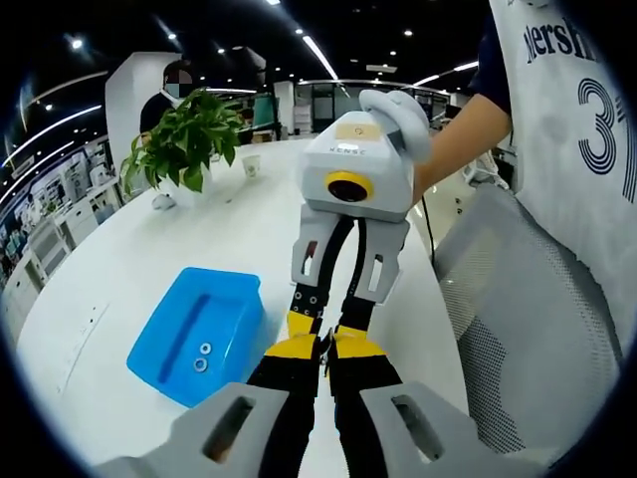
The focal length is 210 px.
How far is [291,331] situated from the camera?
0.476ft

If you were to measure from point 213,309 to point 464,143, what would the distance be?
380mm

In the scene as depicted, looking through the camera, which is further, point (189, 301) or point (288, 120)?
point (288, 120)

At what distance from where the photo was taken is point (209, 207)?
1.755ft

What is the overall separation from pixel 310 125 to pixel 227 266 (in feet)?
20.76

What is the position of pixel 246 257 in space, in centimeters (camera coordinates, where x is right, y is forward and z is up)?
(-13.3, 34.9, -3.0)

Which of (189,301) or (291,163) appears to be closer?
(189,301)

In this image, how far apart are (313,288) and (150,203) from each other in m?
0.87

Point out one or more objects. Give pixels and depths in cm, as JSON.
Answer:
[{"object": "container", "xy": [169, 358], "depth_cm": 17.7}]

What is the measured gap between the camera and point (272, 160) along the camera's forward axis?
95.2 cm

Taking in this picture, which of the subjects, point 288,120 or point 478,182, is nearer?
point 478,182

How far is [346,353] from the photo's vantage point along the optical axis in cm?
8.6

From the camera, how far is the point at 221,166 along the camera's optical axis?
0.96 m

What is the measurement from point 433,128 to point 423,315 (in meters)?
5.50

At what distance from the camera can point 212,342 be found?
209mm

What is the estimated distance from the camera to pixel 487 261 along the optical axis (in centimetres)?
22.3

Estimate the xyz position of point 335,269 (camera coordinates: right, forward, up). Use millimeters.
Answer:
(21, 321, -45)

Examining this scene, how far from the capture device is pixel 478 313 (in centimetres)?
21.3
